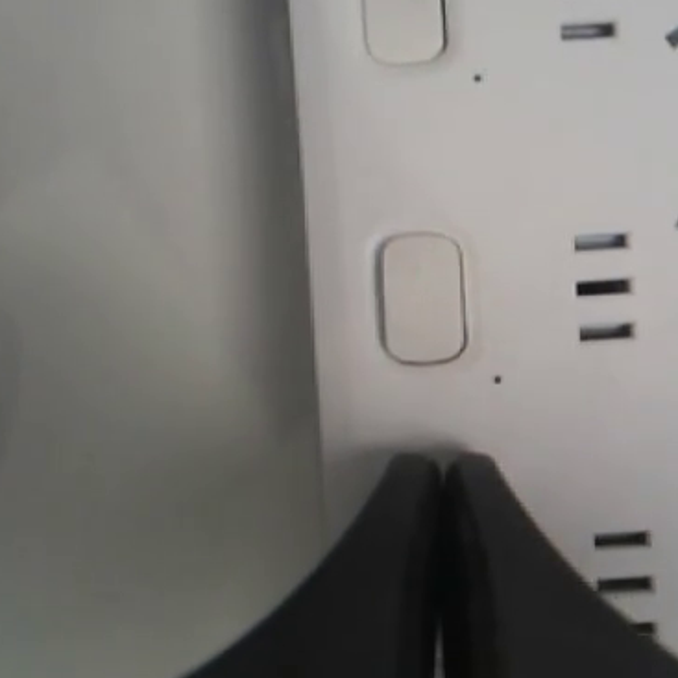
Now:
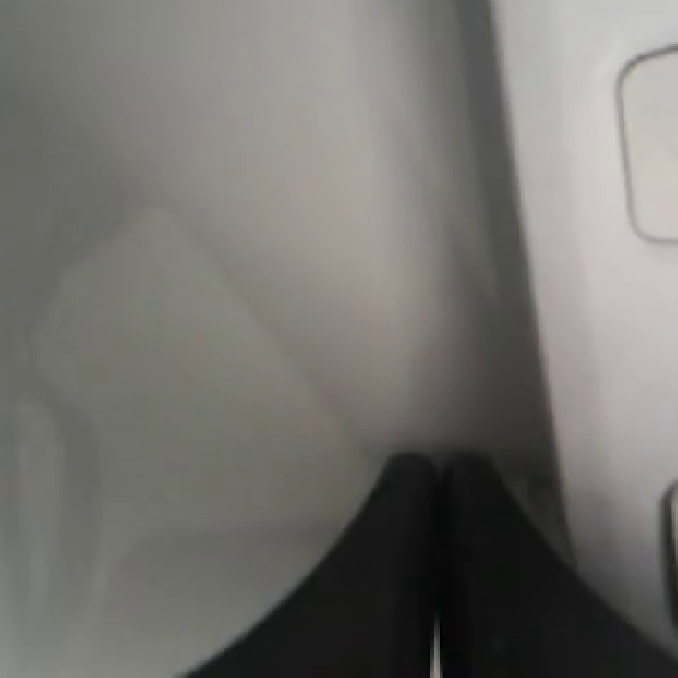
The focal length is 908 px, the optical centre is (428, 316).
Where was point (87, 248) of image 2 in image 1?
[66, 138]
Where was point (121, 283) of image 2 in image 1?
[88, 166]
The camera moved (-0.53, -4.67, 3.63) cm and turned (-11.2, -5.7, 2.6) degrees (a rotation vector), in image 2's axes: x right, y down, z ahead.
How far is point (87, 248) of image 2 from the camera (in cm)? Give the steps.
In image 1: (66, 138)
Lens distortion: small
With the camera's turn undone = (66, 138) rotated by (11.2, 5.7, -2.6) degrees = (138, -31)
Shift in y = -31 − 248 = -279 px
Pixels from centre = -31 − 316 = -347 px
Depth = (focal length × move down − pixels from centre × move ahead) / shift = (908 × (-4.67) − (-347) × 3.63) / (-279) = (-4240.36 − (-1259.61)) / (-279) = -2980.75 / (-279) = 10.7 cm
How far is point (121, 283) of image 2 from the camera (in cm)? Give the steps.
In image 1: (88, 166)
Lens distortion: small
With the camera's turn undone = (88, 166) rotated by (11.2, 5.7, -2.6) degrees = (163, -2)
Shift in y = -2 − 283 = -285 px
Pixels from centre = -2 − 316 = -318 px
Depth = (focal length × move down − pixels from centre × move ahead) / shift = (908 × (-4.67) − (-318) × 3.63) / (-285) = (-4240.36 − (-1154.34)) / (-285) = -3086.02 / (-285) = 10.8 cm
